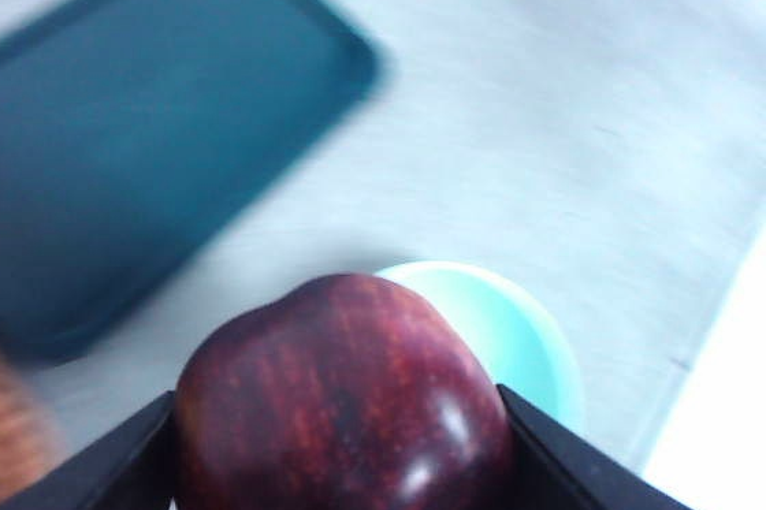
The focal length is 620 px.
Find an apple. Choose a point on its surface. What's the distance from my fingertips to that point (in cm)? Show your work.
Where the fingertips would meet: at (343, 405), depth ≈ 12.3 cm
Apple: at (345, 432), depth ≈ 9.6 cm
Ahead = object depth - fingertip depth = 9.6 - 12.3 = -2.7 cm
Right of the fingertips ≈ 0.0 cm
Down from the fingertips ≈ -0.2 cm
Straight-line distance = √(ahead² + right² + down²) = √((-2.7)² + 0.0² + (-0.2)²) = 2.7 cm
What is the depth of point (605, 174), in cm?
41.0
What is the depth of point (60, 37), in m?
0.348
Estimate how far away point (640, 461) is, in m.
0.345
